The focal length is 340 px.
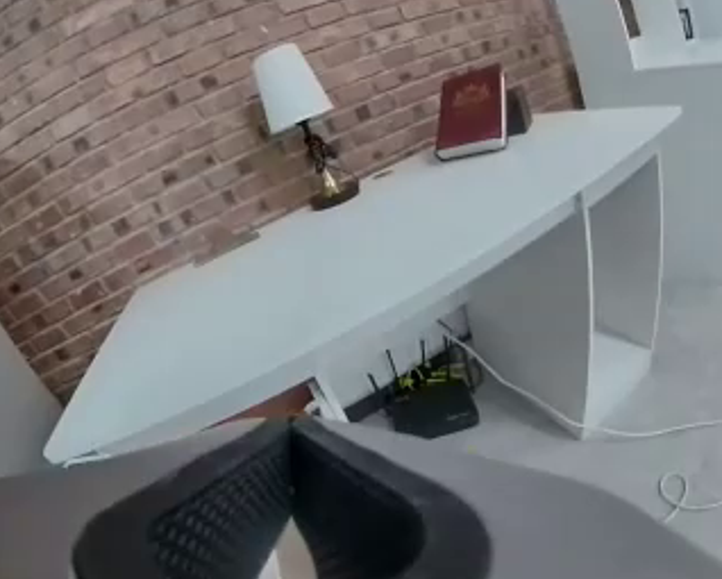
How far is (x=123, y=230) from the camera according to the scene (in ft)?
2.364

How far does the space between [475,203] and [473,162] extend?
0.751 ft

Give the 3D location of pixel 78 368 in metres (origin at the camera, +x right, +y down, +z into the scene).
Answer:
(-0.793, 0.255, 0.773)

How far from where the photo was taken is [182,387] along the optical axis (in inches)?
13.88

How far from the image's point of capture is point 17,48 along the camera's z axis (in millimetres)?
444

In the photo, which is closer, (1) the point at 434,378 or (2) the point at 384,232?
(2) the point at 384,232

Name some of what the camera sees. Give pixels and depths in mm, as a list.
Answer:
- small white-shaded lamp (291, 98): 646 mm
- red book (468, 112): 707 mm
- black router (427, 403): 1091 mm

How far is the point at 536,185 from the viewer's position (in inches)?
19.45

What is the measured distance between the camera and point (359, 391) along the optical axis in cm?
111.9

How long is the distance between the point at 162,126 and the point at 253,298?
0.549 metres

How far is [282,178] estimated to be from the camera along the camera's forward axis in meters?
0.850

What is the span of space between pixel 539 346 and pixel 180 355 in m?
0.807

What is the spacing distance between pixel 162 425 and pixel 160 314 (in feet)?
1.039

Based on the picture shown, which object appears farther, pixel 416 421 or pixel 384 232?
pixel 416 421

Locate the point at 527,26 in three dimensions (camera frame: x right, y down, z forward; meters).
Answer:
(0.655, -0.926, 1.013)

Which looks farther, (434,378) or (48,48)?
(434,378)

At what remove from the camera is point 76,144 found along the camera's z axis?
1.969ft

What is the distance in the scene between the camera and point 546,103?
3.754 feet
